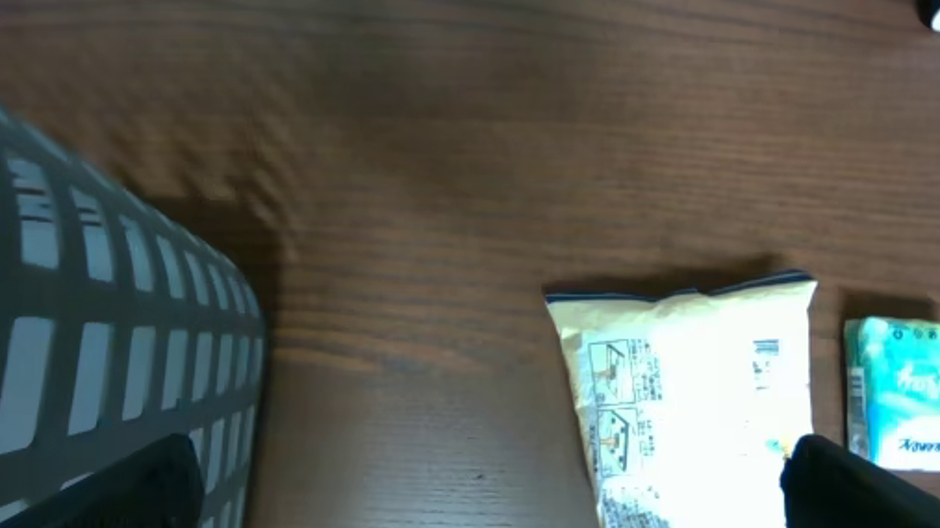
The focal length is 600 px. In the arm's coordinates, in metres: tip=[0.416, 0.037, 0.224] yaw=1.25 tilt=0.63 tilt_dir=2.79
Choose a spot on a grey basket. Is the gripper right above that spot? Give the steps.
Grey basket: at (76, 323)
Spot straight below the gripper: (475, 394)
Offset right in the picture ≈ -0.089 m
Offset up in the picture ≈ 0.025 m
Picture right, in the arm's axes = (cos(yaw), sin(yaw)) = (cos(1.25), sin(1.25)) = (0.315, 0.949)
Picture up, in the arm's axes = (-sin(yaw), cos(yaw)) = (-0.949, 0.315)
Move = offset right · picture right + offset up · picture up = -0.089 · (0.315, 0.949) + 0.025 · (-0.949, 0.315) = (-0.052, -0.077) m
New position = tip + move = (0.416, 0.037) + (-0.052, -0.077) = (0.364, -0.040) m
Distance to move = √((-0.052)² + (-0.077)²) = 0.093 m
Lined up (within 0.02 m)? 0.093 ≥ 0.02, so no
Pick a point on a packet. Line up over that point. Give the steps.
Packet: at (686, 362)
Spot straight below the gripper: (475, 394)
Offset right in the picture ≈ 0.100 m
Offset up in the picture ≈ 0.017 m
Picture right, in the arm's axes = (cos(yaw), sin(yaw)) = (cos(1.25), sin(1.25)) = (0.315, 0.949)
Picture up, in the arm's axes = (-sin(yaw), cos(yaw)) = (-0.949, 0.315)
Move = offset right · picture right + offset up · picture up = 0.100 · (0.315, 0.949) + 0.017 · (-0.949, 0.315) = (0.015, 0.100) m
New position = tip + move = (0.416, 0.037) + (0.015, 0.100) = (0.431, 0.137) m
Distance to move = √(0.015² + 0.100²) = 0.101 m
Lined up already (within 0.02 m)? 0.101 ≥ 0.02, so no
